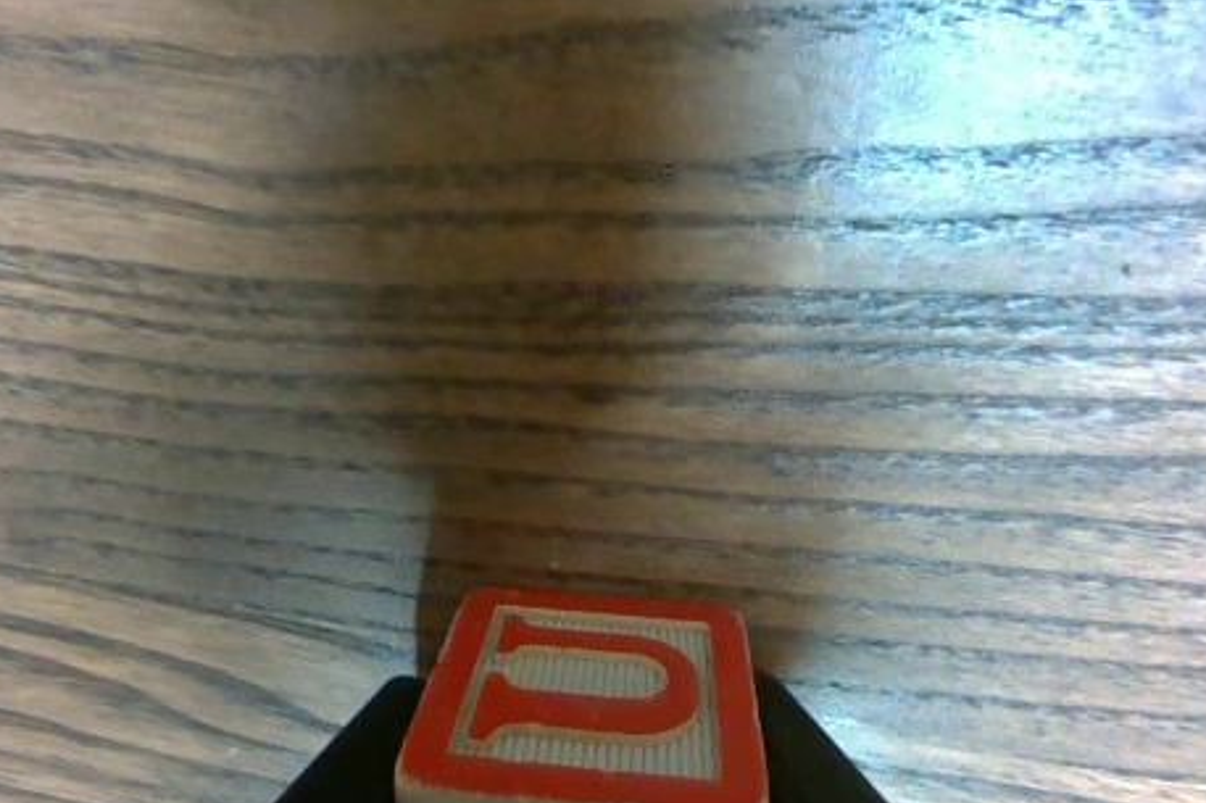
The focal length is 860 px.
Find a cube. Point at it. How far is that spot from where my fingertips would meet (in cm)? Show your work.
Where the fingertips would meet: at (556, 725), depth ≈ 9.5 cm
Cube: at (580, 764), depth ≈ 7.4 cm
Forward = object depth - fingertip depth = 7.4 - 9.5 = -2.1 cm
Right of the fingertips ≈ 0.2 cm
Down from the fingertips ≈ -0.4 cm
Total distance = √(forward² + right² + down²) = √((-2.1)² + 0.2² + (-0.4)²) = 2.1 cm
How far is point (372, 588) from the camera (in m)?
0.097
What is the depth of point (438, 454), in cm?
9.1
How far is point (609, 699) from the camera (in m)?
0.081
